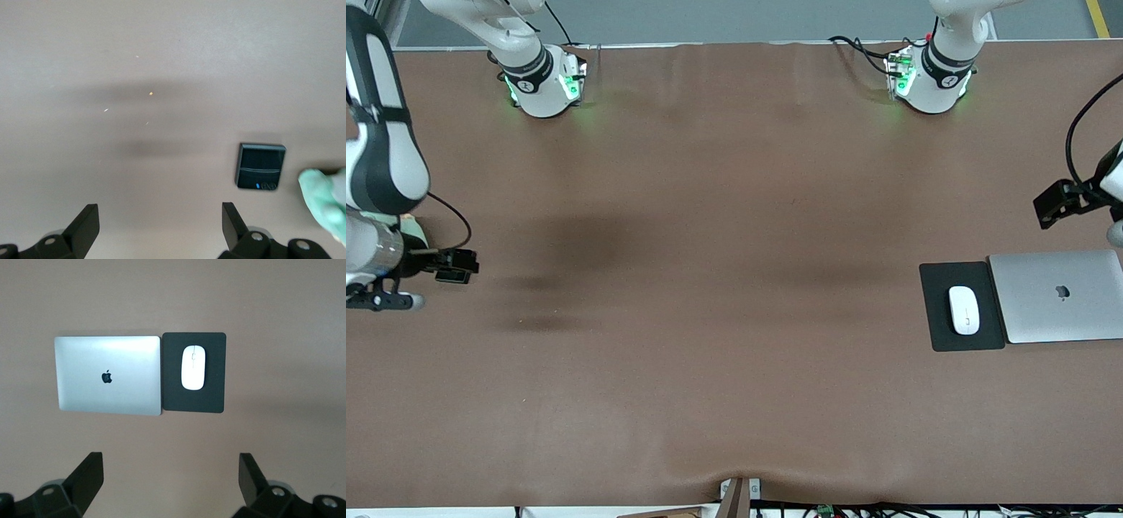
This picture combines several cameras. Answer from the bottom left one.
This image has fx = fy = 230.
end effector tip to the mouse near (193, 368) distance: 44.0 cm.
